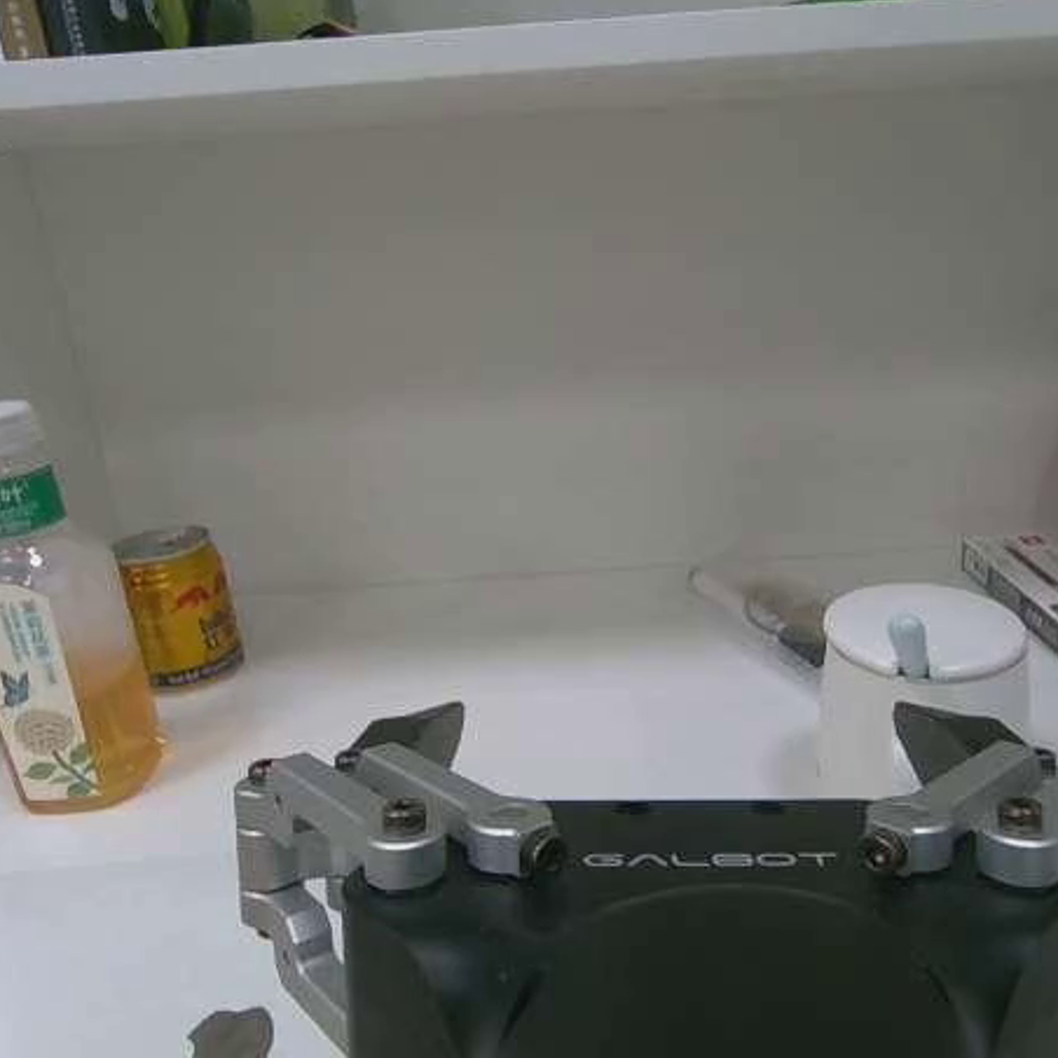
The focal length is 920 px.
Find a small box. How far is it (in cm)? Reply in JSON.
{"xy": [1056, 598], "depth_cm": 56.9}
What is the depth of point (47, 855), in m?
0.436
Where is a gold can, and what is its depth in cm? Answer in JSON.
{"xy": [176, 605], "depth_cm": 55.5}
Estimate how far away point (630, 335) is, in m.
0.656
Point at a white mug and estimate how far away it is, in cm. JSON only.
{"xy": [923, 684], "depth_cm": 36.4}
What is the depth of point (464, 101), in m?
0.476
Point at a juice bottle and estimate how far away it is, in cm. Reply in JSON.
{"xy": [29, 614], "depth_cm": 42.7}
